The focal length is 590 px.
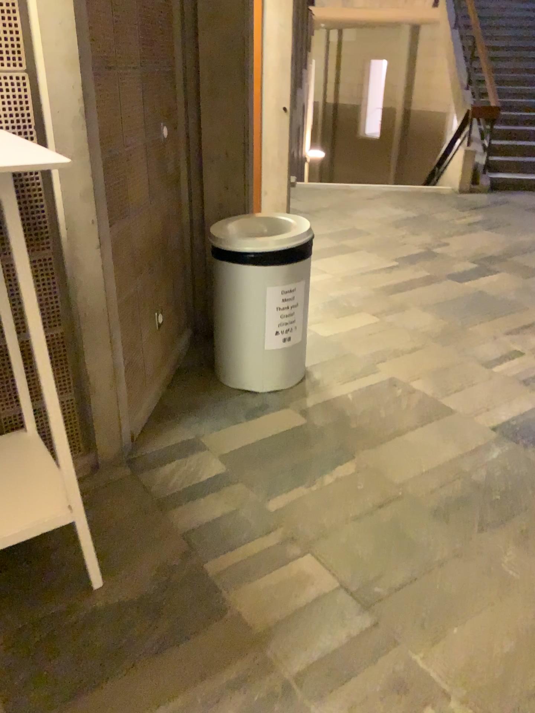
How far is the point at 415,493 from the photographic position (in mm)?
2094

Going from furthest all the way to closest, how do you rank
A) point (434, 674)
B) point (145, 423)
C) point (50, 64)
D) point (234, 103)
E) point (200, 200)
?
point (200, 200) > point (234, 103) > point (145, 423) > point (50, 64) > point (434, 674)

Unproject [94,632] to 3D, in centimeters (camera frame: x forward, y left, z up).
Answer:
(155, 45, -74)

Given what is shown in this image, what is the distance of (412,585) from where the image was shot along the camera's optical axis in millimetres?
1716

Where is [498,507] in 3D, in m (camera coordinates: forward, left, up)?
(2.03, -0.80, -0.54)

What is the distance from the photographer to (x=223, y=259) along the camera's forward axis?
2484 mm

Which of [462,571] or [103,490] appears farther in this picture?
[103,490]

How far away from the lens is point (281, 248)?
2445 millimetres

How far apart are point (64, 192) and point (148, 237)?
0.63m

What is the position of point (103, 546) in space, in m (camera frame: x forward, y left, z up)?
(1.83, 0.50, -0.61)

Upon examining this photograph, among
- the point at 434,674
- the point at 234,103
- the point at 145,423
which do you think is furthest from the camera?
the point at 234,103

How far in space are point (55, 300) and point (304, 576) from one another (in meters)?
1.14

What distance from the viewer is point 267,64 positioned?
12.9ft

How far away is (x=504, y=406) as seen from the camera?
2.64 m

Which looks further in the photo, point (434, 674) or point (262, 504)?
point (262, 504)

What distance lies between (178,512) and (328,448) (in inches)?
26.2

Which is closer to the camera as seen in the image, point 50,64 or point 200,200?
point 50,64

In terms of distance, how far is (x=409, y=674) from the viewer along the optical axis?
146cm

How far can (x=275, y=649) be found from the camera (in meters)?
1.52

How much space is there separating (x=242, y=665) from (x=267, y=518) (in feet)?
1.77

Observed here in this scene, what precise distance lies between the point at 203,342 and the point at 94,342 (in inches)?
48.2

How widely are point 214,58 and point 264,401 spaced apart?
5.05ft

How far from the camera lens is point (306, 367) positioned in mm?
2943
